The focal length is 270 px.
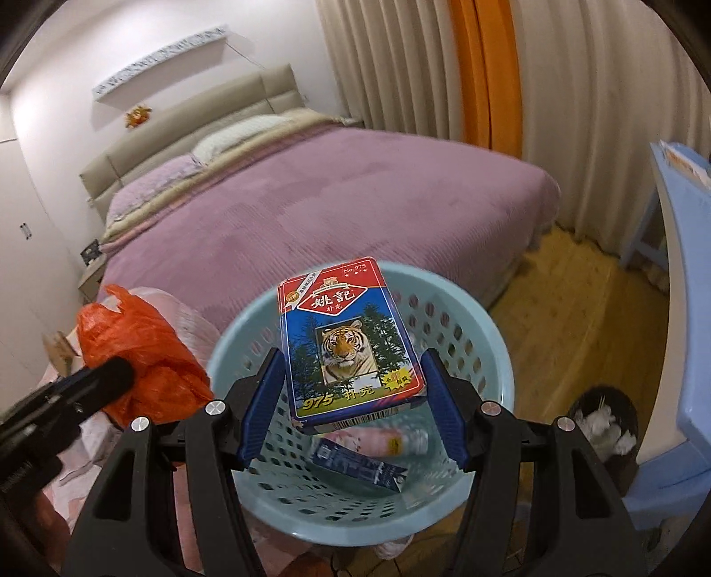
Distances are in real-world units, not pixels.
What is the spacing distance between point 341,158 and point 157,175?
1.160 m

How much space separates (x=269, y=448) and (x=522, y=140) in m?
1.754

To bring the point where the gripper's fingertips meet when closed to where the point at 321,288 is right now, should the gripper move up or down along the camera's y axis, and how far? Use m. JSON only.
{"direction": "up", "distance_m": 0.037}

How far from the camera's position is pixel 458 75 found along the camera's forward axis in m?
1.187

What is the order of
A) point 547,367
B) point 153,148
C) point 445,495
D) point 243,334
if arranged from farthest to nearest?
point 153,148 > point 547,367 > point 243,334 > point 445,495

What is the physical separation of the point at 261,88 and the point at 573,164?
2239mm

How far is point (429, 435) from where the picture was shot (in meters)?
0.341

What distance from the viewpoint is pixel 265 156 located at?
1435 millimetres

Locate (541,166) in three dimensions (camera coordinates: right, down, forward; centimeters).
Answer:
(103.9, -68.5, 115.8)

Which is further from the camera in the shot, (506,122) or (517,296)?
(506,122)

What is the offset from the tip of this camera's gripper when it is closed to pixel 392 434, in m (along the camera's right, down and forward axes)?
(0.051, 0.172, 0.221)

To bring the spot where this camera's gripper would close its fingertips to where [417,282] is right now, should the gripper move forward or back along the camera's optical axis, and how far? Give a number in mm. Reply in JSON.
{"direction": "forward", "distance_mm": 146}

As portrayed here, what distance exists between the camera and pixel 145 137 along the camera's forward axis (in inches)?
51.69

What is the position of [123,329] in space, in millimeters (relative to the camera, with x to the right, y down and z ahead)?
(-131, 23, 111)

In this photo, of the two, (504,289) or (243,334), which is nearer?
(243,334)

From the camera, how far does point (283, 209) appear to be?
84.6 centimetres

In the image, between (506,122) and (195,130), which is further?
(195,130)

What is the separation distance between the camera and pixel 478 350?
222mm

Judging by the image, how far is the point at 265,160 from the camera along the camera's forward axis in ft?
4.569

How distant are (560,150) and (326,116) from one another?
4.875ft

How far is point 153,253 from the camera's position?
91.0 cm

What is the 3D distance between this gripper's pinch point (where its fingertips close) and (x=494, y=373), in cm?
12.9

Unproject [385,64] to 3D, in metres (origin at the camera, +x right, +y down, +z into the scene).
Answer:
(0.214, -1.664, 1.508)

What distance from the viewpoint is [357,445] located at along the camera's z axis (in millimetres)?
337

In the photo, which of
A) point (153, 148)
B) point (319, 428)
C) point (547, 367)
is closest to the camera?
point (319, 428)

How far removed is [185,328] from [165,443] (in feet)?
0.839

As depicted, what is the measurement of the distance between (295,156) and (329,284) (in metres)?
1.375
